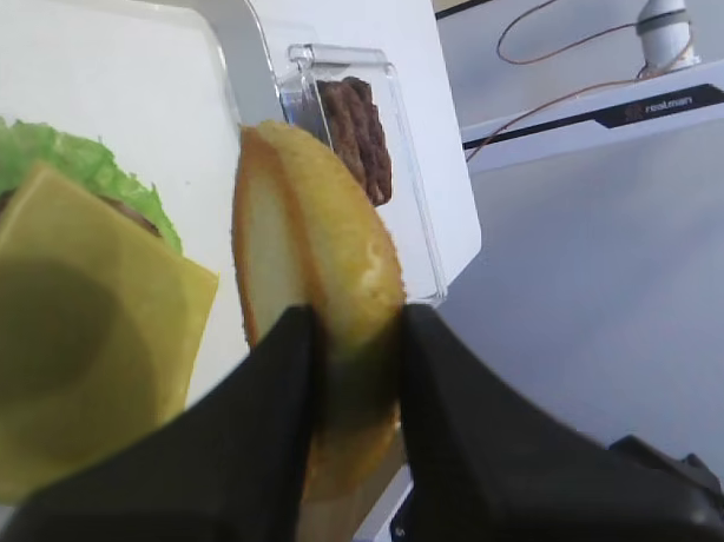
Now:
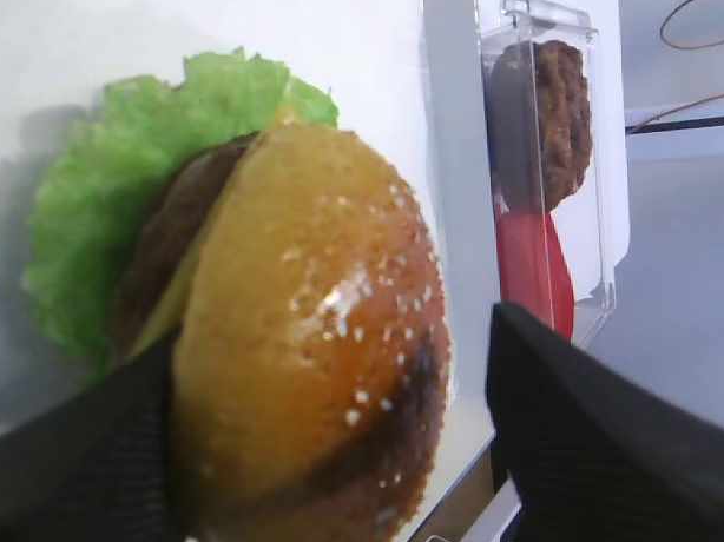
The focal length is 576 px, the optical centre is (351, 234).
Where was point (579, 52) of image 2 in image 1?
[368, 85]
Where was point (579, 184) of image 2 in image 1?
[387, 194]
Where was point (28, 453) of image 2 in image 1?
on the gripper
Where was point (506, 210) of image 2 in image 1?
hidden
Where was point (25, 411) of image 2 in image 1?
out of view
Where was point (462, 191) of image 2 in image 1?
hidden
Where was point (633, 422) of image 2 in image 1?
on the gripper
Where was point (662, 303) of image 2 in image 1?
[543, 292]
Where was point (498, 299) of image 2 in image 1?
hidden
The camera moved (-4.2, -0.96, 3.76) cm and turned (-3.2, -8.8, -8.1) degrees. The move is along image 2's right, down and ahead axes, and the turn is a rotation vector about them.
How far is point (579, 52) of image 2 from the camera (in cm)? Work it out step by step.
In image 1: (368, 85)
Lens distortion: small
Without the rotation = (368, 85) rotated by (3.2, 8.8, 8.1) degrees = (483, 57)
Shift in x = 483 − 579 = -96 px
Pixels from centre = 483 − 351 = 132 px
Depth = (focal length × move right − pixels from centre × move ahead) ÷ shift = (576 × (-4.2) − 132 × 3.76) ÷ (-96) = (-2419.2 − 496.32) ÷ (-96) = -2915.52 ÷ (-96) = 30.4 cm
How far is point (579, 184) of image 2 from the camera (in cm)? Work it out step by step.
In image 1: (387, 194)
Lens distortion: small
Without the rotation = (387, 194) rotated by (3.2, 8.8, 8.1) degrees = (485, 172)
Shift in x = 485 − 579 = -94 px
Pixels from centre = 485 − 351 = 134 px
Depth = (focal length × move right − pixels from centre × move ahead) ÷ shift = (576 × (-4.2) − 134 × 3.76) ÷ (-94) = (-2419.2 − 503.84) ÷ (-94) = -2923.04 ÷ (-94) = 31.1 cm
